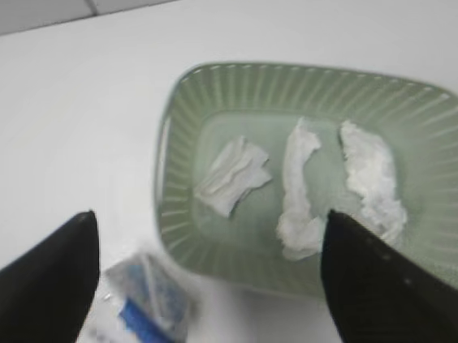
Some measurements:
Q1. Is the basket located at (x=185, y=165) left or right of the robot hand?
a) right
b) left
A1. b

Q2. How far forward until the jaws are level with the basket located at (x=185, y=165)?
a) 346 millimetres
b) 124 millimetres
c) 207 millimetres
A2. c

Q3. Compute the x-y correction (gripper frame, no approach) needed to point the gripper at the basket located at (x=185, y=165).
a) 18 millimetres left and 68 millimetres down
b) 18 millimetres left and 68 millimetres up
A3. a

